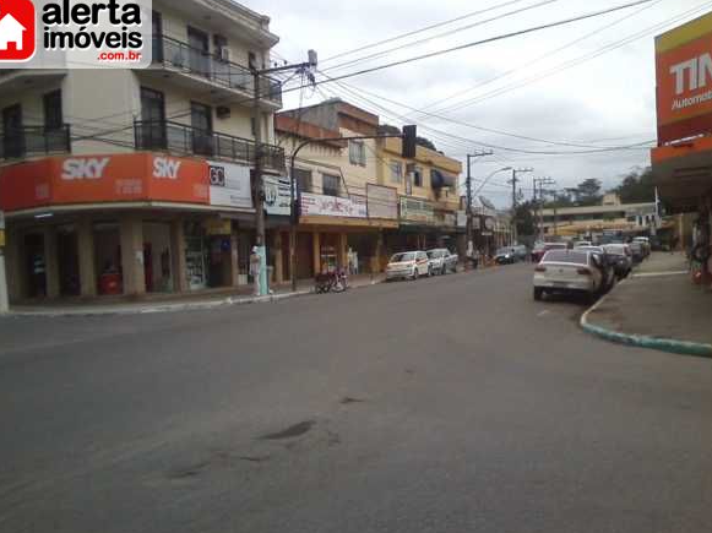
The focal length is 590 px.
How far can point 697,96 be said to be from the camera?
454 inches

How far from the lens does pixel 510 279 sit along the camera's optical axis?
92.8ft

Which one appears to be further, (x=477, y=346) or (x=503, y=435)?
(x=477, y=346)

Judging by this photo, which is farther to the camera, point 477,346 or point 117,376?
point 477,346

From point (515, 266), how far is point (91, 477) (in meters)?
43.1

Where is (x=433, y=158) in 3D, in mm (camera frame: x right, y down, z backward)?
(6641, -9272, -51319)

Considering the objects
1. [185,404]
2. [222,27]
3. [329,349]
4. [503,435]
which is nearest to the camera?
[503,435]

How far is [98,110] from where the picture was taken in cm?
2315

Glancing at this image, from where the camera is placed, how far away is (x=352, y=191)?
123 ft

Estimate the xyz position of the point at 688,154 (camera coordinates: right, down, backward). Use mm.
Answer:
(6472, -2171, -11639)

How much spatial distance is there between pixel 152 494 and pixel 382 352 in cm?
587

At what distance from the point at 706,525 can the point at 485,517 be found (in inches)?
52.0

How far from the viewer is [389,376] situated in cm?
800

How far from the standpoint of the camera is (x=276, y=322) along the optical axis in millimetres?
14110

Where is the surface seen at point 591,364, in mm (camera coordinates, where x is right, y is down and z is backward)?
(3489, 1455, -8787)

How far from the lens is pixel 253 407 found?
6.57m

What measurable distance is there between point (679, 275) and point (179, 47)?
23459mm

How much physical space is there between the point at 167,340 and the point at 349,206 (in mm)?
23813

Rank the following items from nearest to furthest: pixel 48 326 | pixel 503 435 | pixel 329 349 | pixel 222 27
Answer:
pixel 503 435
pixel 329 349
pixel 48 326
pixel 222 27

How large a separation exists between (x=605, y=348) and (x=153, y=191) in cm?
1697

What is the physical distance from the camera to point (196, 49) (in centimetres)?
2541

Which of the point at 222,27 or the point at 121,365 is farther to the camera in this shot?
the point at 222,27

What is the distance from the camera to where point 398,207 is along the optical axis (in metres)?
41.4
